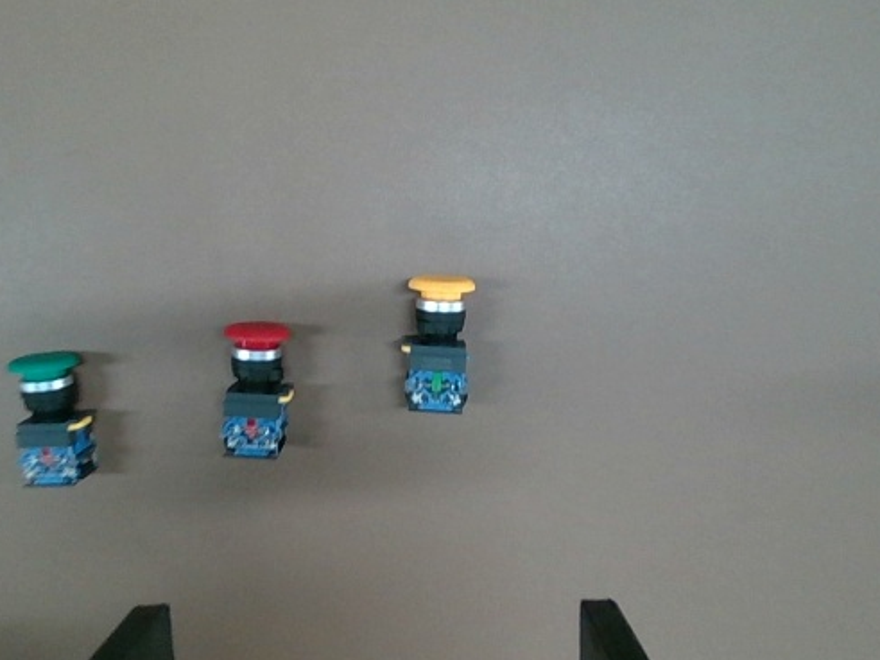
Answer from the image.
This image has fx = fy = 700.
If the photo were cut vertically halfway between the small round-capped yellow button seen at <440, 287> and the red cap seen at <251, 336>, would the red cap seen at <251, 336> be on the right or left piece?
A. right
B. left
B. left

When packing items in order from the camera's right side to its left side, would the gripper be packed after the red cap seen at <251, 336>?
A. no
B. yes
A. no

